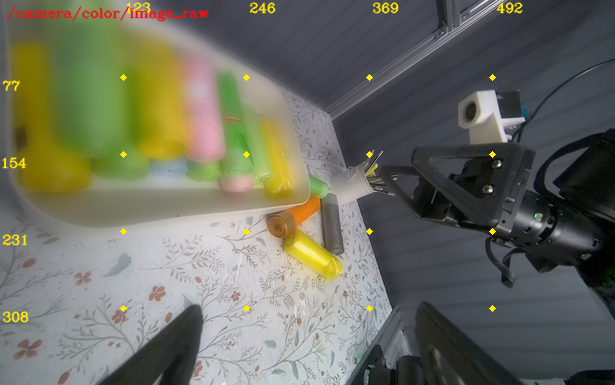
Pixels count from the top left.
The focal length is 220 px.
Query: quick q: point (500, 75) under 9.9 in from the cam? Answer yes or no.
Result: No
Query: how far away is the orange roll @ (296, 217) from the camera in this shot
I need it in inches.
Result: About 16.7 in.
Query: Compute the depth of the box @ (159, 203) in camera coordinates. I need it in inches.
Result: Its depth is about 11.1 in.
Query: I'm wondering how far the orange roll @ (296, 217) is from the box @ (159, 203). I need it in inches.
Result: About 8.9 in.
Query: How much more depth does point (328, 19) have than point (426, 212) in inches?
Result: By about 10.6 in.
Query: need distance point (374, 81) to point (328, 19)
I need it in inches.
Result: Roughly 12.5 in in a straight line.
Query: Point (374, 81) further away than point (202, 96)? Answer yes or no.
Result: Yes
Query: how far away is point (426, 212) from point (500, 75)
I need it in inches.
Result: My estimate is 23.7 in.
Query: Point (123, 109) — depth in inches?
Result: I'd estimate 8.4 in.
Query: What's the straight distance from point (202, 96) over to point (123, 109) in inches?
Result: My estimate is 3.4 in.
